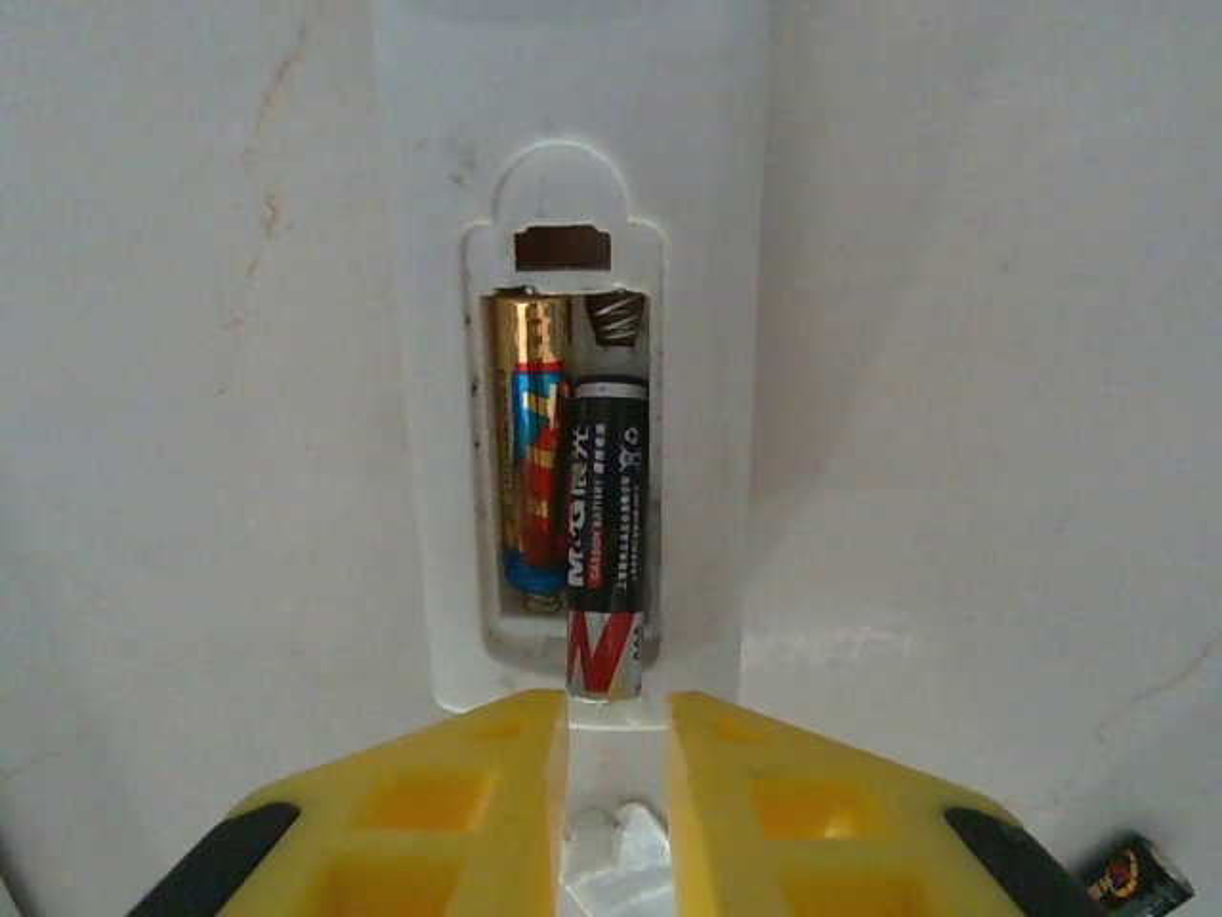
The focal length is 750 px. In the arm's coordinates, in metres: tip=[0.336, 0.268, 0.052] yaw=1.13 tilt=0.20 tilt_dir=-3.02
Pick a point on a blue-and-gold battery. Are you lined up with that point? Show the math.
Blue-and-gold battery: at (533, 459)
Where the gripper would land: (622, 701)
Error right in the image ≈ -0.013 m
Error up in the image ≈ 0.030 m
Image right, in the arm's axes = (cos(yaw), sin(yaw)) = (cos(1.13), sin(1.13)) = (0.427, 0.904)
Image up, in the arm's axes = (-sin(yaw), cos(yaw)) = (-0.904, 0.427)
Move = error right · image right + error up · image up = -0.013 · (0.427, 0.904) + 0.030 · (-0.904, 0.427) = (-0.033, 0.001) m
Target = tip + move = (0.336, 0.268) + (-0.033, 0.001) = (0.303, 0.269) m
Length of the move = √((-0.033)² + 0.001²) = 0.033 m
Lined up (within 0.02 m)? 0.033 ≥ 0.02, so no
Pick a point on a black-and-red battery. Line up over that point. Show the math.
Black-and-red battery: at (610, 518)
Where the gripper would land: (622, 701)
Error right in the image ≈ -0.003 m
Error up in the image ≈ 0.024 m
Image right, in the arm's axes = (cos(yaw), sin(yaw)) = (cos(1.13), sin(1.13)) = (0.427, 0.904)
Image up, in the arm's axes = (-sin(yaw), cos(yaw)) = (-0.904, 0.427)
Move = error right · image right + error up · image up = -0.003 · (0.427, 0.904) + 0.024 · (-0.904, 0.427) = (-0.023, 0.008) m
Target = tip + move = (0.336, 0.268) + (-0.023, 0.008) = (0.313, 0.276) m
Length of the move = √((-0.023)² + 0.008²) = 0.024 m
Lined up before the move (within 0.02 m)? 0.024 ≥ 0.02, so no
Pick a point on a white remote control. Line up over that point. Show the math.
White remote control: at (573, 172)
Where the gripper would land: (622, 701)
Error right in the image ≈ -0.008 m
Error up in the image ≈ 0.066 m
Image right, in the arm's axes = (cos(yaw), sin(yaw)) = (cos(1.13), sin(1.13)) = (0.427, 0.904)
Image up, in the arm's axes = (-sin(yaw), cos(yaw)) = (-0.904, 0.427)
Move = error right · image right + error up · image up = -0.008 · (0.427, 0.904) + 0.066 · (-0.904, 0.427) = (-0.063, 0.021) m
Target = tip + move = (0.336, 0.268) + (-0.063, 0.021) = (0.273, 0.289) m
Length of the move = √((-0.063)² + 0.021²) = 0.066 m
Lined up before the move (within 0.02 m)? 0.066 ≥ 0.02, so no
